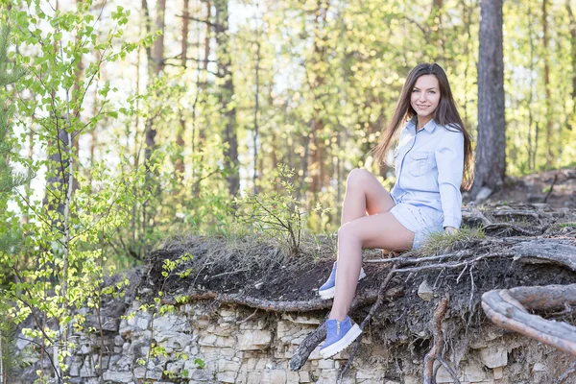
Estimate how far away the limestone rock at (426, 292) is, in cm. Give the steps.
Endpoints: (425, 280), (425, 301)
True span: about 12.3 cm
Apparent span = 301 - 280 = 21 px
Focal length: about 630 px
Distance = focal length * true span / apparent span = 630 * 12.3 / 21 = 369.0 cm
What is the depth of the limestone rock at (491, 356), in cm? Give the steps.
Endpoints: (479, 357), (507, 357)
True span: about 16.4 cm
Apparent span = 507 - 479 = 28 px
Distance = focal length * true span / apparent span = 630 * 16.4 / 28 = 369.0 cm
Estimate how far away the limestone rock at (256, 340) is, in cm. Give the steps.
Endpoints: (237, 340), (271, 338)
True span: about 25.1 cm
Apparent span = sqrt((271 - 237)^2 + (340 - 338)^2) = 34 px
Distance = focal length * true span / apparent span = 630 * 25.1 / 34 = 465.1 cm
